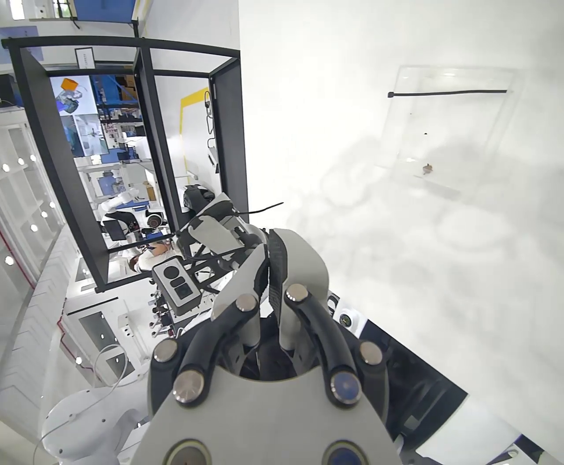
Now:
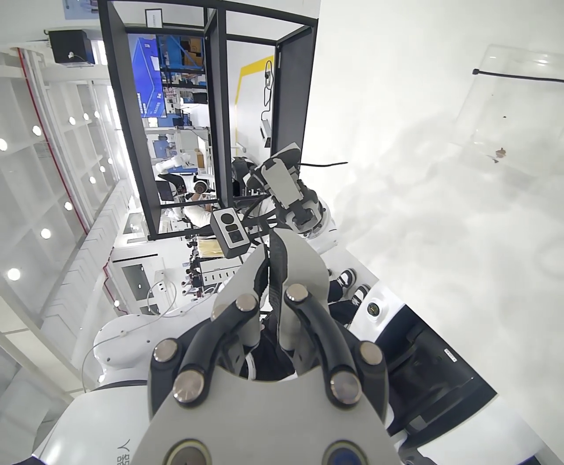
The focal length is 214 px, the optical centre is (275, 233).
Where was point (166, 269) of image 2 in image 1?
[130, 312]
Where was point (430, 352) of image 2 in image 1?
[405, 353]
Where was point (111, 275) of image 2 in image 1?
[67, 330]
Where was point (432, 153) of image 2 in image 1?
[365, 174]
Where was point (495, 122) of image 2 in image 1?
[418, 139]
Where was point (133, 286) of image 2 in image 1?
[95, 337]
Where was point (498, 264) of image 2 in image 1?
[443, 275]
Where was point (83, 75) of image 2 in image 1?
[14, 119]
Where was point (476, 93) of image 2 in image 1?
[395, 114]
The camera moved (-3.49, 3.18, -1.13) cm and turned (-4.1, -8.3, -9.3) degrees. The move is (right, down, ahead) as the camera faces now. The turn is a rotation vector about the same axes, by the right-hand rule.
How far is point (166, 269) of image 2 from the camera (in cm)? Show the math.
Match in image 1: (130, 312)
Lens distortion: small
With the camera's turn undone = (130, 312) rotated by (4.1, 8.3, 9.3) degrees = (165, 270)
Parallax in x = 165 − 166 = -1 px, too small to triangulate
Depth ≈ 468.5 cm
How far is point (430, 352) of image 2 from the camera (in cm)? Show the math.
Match in image 1: (405, 353)
Lens distortion: too large to triangulate
Depth ≈ 63.3 cm
